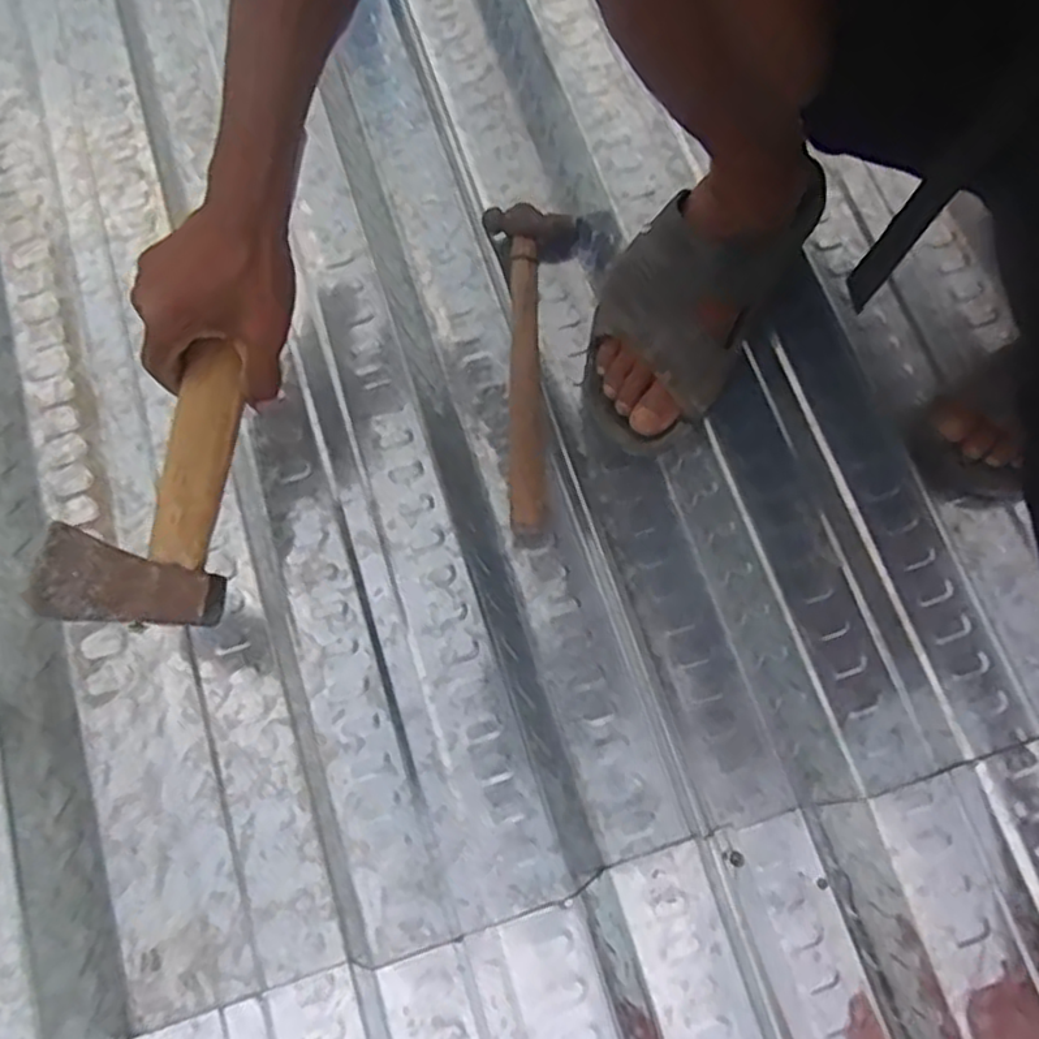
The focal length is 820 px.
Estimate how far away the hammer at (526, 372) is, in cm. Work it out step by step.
Edge pixels: (513, 204), (542, 533)
Real size parallel to the image plane ≈ 25.8 cm
Size in pixels = sqrt((542 - 513)^2 + (533 - 204)^2) = 330 px
Depth = focal length * real size / size in pixels = 820 * 25.8 / 330 = 64.1 cm
